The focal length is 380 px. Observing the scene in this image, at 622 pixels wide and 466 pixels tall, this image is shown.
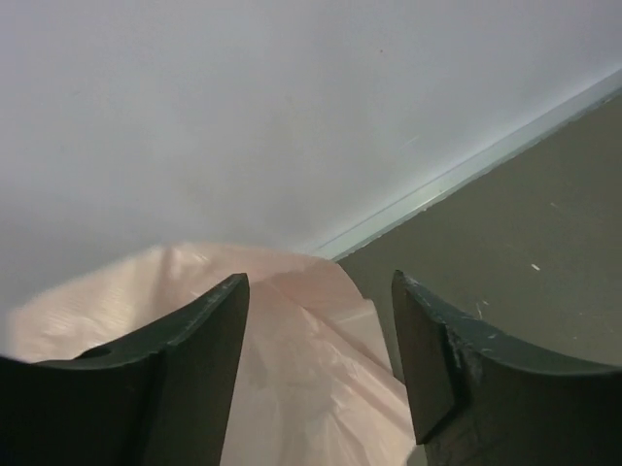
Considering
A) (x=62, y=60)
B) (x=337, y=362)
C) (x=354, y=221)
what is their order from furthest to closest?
(x=354, y=221), (x=337, y=362), (x=62, y=60)

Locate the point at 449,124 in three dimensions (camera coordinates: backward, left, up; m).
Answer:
(-0.397, -0.140, 0.115)

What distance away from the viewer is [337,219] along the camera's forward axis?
432mm

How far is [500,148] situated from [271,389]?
371mm

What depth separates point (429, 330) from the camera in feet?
0.33

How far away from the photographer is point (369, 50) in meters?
0.29

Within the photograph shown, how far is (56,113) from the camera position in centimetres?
22.4

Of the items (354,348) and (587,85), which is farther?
(587,85)

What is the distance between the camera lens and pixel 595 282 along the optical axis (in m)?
0.35

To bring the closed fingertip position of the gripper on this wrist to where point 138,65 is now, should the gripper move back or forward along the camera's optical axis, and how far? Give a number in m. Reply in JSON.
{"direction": "forward", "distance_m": 0.075}

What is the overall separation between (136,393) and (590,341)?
1.258 feet

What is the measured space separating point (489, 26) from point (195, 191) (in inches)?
11.35

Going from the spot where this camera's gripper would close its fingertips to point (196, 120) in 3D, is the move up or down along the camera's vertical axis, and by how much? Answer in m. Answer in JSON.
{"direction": "up", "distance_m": 0.099}

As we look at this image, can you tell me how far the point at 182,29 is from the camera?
22.1 cm

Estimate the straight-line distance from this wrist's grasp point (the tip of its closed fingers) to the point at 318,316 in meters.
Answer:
0.24

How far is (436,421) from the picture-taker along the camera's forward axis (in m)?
0.09

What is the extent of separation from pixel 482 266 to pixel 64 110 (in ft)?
1.22

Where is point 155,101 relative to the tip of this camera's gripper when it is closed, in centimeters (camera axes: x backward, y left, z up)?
(-9.6, 10.6, 10.5)

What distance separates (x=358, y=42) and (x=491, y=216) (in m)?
0.24

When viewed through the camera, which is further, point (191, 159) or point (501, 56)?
point (501, 56)

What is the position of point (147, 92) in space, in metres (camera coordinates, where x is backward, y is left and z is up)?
(-0.239, 0.107, 0.089)

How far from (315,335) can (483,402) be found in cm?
31.4

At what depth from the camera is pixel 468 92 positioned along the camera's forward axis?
37.5 centimetres

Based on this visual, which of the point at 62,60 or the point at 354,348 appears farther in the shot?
the point at 354,348

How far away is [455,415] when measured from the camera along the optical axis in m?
0.08

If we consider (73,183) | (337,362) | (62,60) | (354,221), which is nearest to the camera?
(62,60)

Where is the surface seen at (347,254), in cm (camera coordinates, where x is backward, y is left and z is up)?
(-43.1, -3.6, -2.4)
